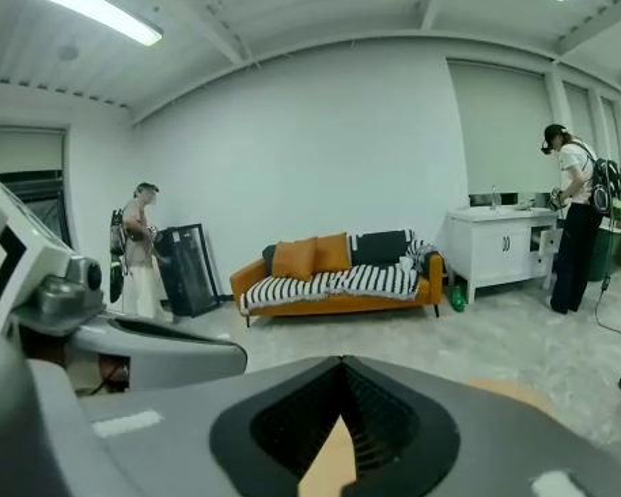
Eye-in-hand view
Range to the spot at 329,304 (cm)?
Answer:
144.9
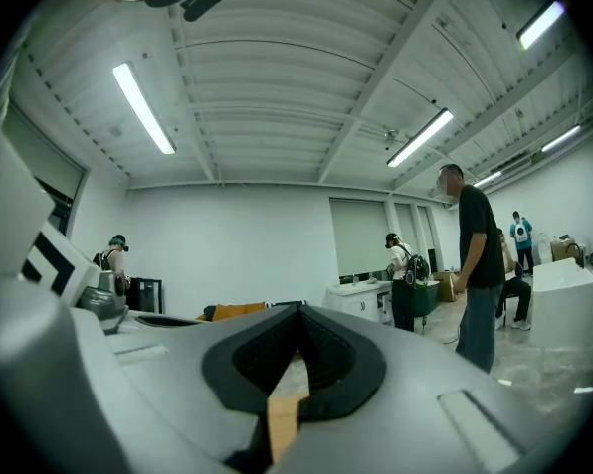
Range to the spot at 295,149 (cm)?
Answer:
194.8
